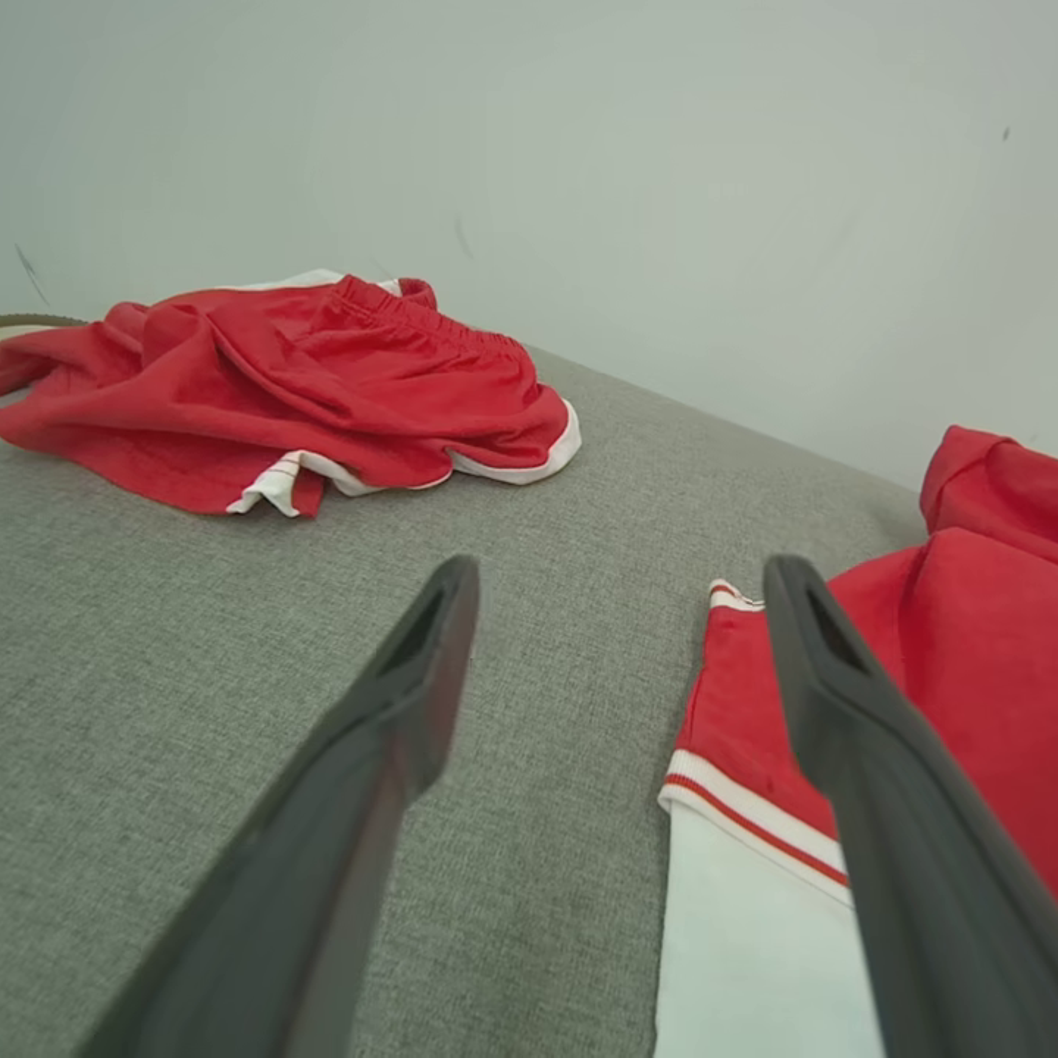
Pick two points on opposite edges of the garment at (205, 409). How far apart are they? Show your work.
Physical span ≈ 20.9 cm
Opposite edges: (6, 440), (529, 361)
Span in pixels = √((529 − 6)² + (440 − 361)²) = 529 px
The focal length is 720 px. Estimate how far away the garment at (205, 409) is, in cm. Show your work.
Depth = focal length × physical span / span in pixels = 720 × 20.9 / 529 = 28.4 cm
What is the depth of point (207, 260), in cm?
66.9
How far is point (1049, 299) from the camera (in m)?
0.558
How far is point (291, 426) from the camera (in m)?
0.256
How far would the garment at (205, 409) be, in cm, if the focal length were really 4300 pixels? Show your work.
Depth = focal length × physical span / span in pixels = 4300 × 20.9 / 529 = 169.9 cm
